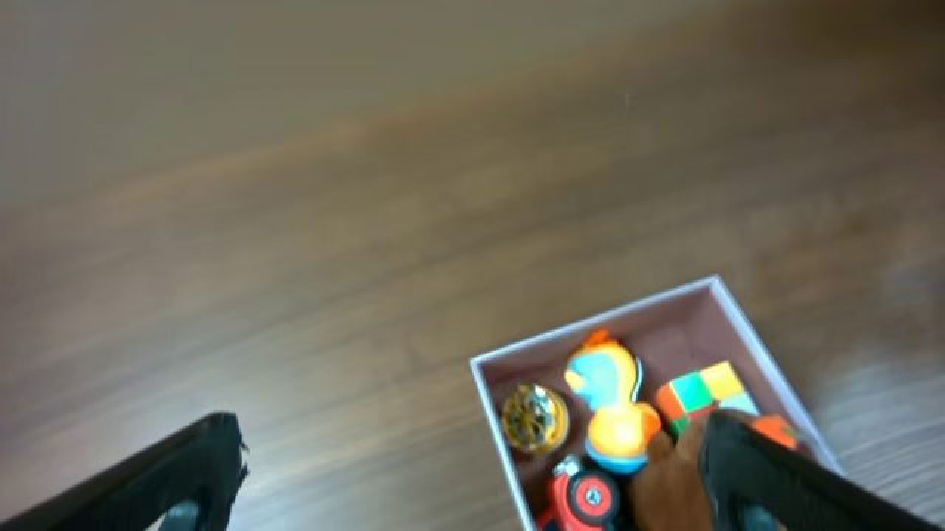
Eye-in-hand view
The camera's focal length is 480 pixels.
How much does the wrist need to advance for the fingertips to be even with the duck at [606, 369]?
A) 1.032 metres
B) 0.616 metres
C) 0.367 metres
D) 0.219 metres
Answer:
D
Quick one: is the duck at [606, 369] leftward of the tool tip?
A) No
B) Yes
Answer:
A
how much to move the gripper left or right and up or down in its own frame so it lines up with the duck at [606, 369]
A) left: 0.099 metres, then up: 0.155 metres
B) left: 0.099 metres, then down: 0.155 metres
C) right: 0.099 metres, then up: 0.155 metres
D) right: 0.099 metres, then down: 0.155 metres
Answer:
D
